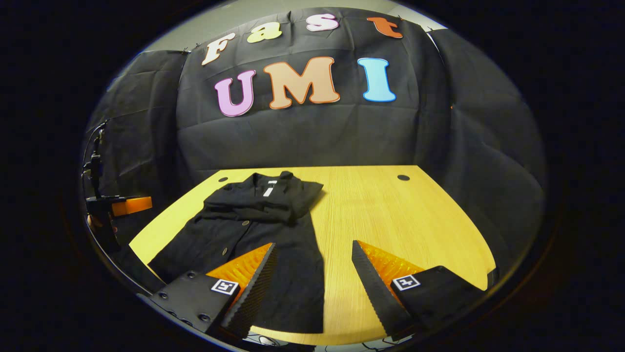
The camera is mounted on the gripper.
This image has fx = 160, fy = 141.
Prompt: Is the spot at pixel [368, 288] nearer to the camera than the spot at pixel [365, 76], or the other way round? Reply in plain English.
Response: Between the spot at pixel [365, 76] and the spot at pixel [368, 288], the one closer to the camera is the spot at pixel [368, 288].

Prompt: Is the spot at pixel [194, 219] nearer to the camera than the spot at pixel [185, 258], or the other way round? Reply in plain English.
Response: Between the spot at pixel [185, 258] and the spot at pixel [194, 219], the one closer to the camera is the spot at pixel [185, 258].

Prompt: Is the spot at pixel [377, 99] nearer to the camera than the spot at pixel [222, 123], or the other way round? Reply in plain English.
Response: Between the spot at pixel [222, 123] and the spot at pixel [377, 99], the one closer to the camera is the spot at pixel [377, 99].

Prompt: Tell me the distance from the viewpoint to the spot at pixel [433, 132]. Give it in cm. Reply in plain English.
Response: In this image, the depth of the spot at pixel [433, 132] is roughly 63.9 cm.

